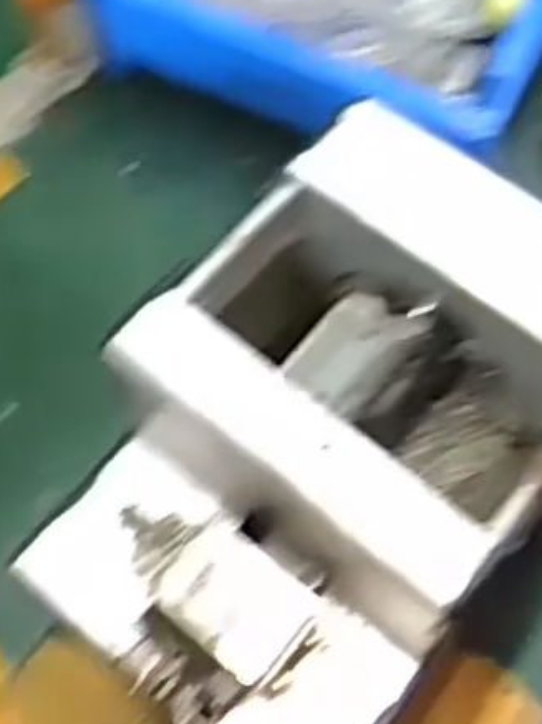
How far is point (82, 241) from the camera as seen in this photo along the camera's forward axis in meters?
0.493

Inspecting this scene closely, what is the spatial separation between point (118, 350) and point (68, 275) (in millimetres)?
187

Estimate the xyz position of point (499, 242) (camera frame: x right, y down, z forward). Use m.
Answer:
(0.073, -0.038, 0.317)

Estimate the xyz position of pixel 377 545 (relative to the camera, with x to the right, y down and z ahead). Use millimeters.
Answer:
(29, 49, 283)

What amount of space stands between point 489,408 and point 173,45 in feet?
0.755

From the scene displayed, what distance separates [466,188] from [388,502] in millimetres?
108

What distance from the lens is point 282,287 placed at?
1.180ft

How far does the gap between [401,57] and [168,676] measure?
274 mm

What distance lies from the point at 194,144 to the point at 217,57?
0.054 m

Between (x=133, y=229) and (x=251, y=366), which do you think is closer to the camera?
(x=251, y=366)

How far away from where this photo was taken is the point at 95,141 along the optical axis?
51.6 cm

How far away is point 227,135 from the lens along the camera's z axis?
1.655ft

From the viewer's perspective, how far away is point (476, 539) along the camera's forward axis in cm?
27.9

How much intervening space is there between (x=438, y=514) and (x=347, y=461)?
29 millimetres

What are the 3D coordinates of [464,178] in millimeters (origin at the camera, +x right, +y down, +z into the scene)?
(64, -60, 327)

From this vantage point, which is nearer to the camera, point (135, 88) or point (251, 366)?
point (251, 366)

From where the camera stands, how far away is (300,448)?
0.293m

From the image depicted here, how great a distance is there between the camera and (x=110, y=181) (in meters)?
0.504

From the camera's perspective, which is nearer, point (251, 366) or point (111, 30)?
point (251, 366)

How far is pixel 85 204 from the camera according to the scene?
19.71 inches

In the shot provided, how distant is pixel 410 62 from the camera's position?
449 mm
